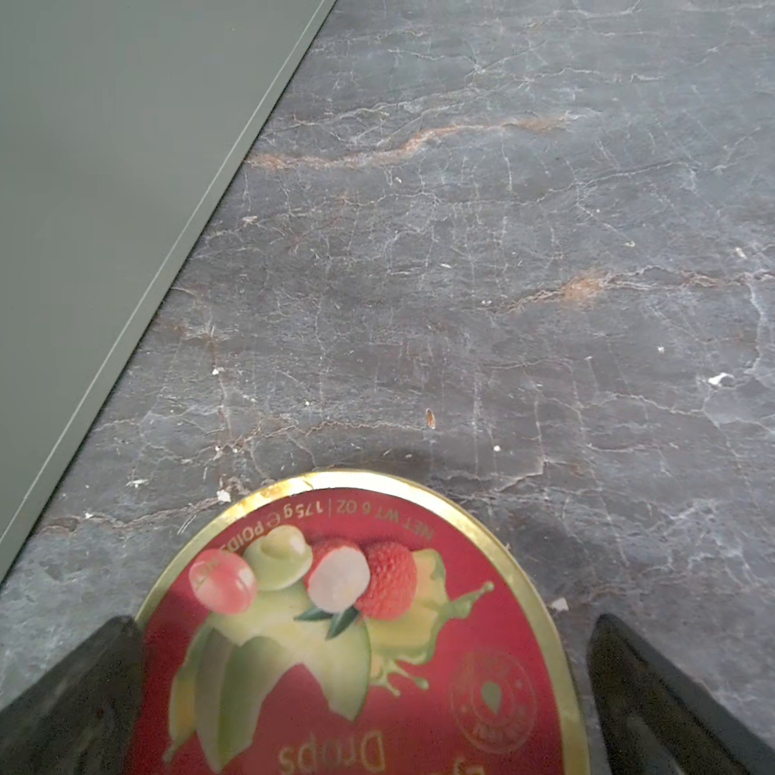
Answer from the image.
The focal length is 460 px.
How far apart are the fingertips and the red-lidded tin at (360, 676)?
Around 0.5 cm.
